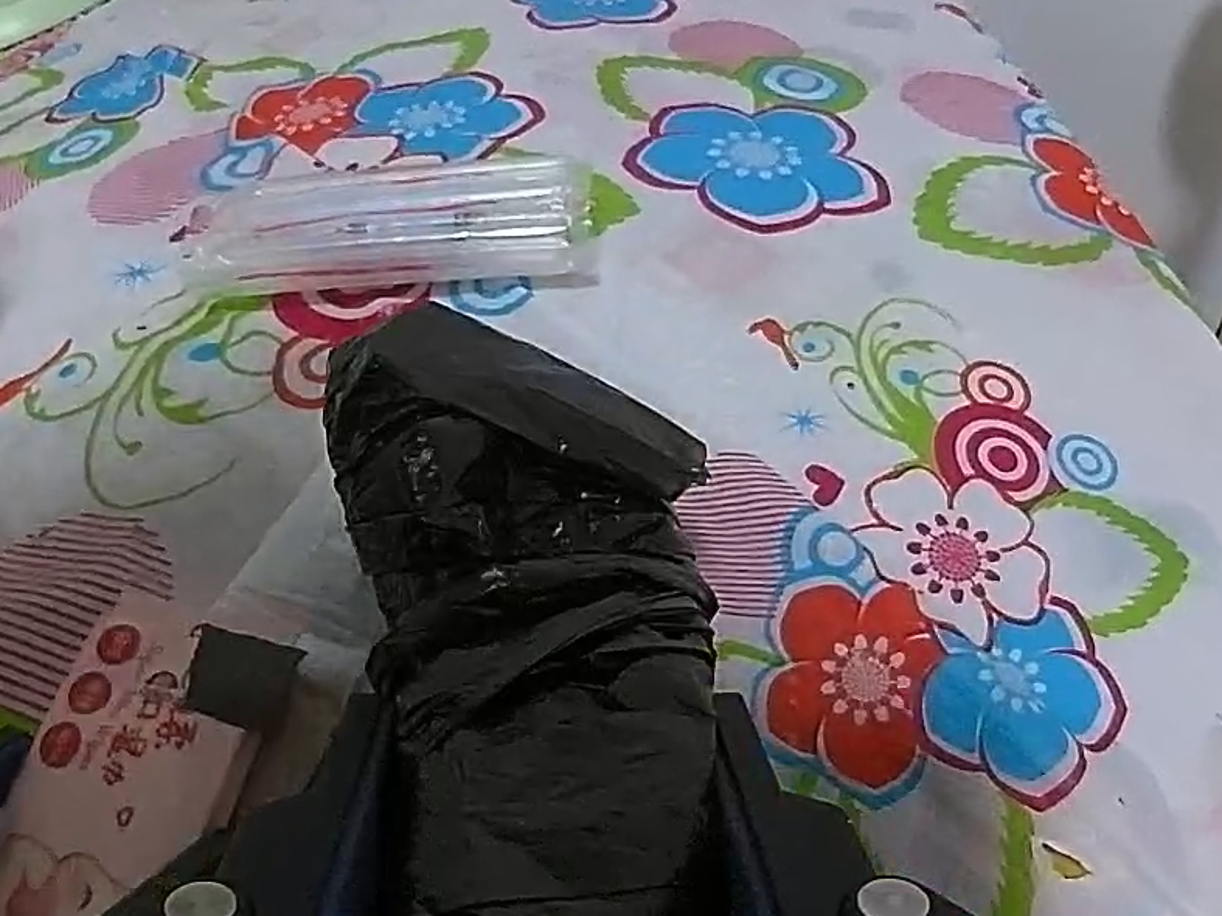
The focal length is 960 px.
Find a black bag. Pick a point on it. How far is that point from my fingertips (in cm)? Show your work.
Where the fingertips would meet: at (549, 744), depth ≈ 12.9 cm
Black bag: at (545, 660), depth ≈ 10.8 cm
Forward = object depth - fingertip depth = 10.8 - 12.9 = -2.1 cm
Right of the fingertips ≈ -0.1 cm
Down from the fingertips ≈ -1.6 cm
Total distance = √(forward² + right² + down²) = √((-2.1)² + (-0.1)² + (-1.6)²) = 2.6 cm
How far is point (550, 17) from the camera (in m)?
0.381
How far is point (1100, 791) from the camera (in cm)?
13.6
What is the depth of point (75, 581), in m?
0.182
